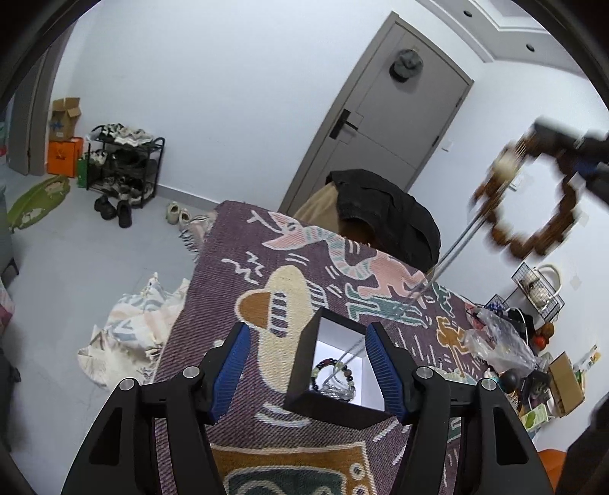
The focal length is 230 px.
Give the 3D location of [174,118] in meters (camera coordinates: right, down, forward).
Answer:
(-0.923, -1.019, 1.211)

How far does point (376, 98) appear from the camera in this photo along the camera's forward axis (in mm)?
1274

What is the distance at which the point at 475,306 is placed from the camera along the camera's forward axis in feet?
2.278

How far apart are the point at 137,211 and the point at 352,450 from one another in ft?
5.818

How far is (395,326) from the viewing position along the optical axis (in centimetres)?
41.3

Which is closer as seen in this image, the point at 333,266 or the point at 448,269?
the point at 333,266

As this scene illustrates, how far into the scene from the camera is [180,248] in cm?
130.2

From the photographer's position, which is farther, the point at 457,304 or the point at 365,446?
the point at 457,304

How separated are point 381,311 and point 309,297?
159 mm

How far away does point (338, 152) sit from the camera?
5.031 ft

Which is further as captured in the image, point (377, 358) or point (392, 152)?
point (392, 152)

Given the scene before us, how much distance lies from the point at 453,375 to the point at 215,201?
1800 mm

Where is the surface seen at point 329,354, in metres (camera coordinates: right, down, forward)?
(0.031, 0.120, 0.298)

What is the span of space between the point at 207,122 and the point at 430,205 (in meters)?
1.677

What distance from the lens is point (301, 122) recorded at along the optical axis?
54.27 inches

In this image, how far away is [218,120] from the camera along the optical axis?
1290 millimetres

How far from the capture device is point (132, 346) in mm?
315

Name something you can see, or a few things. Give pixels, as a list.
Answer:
- beaded bracelet [335, 375]
- black box [305, 345]
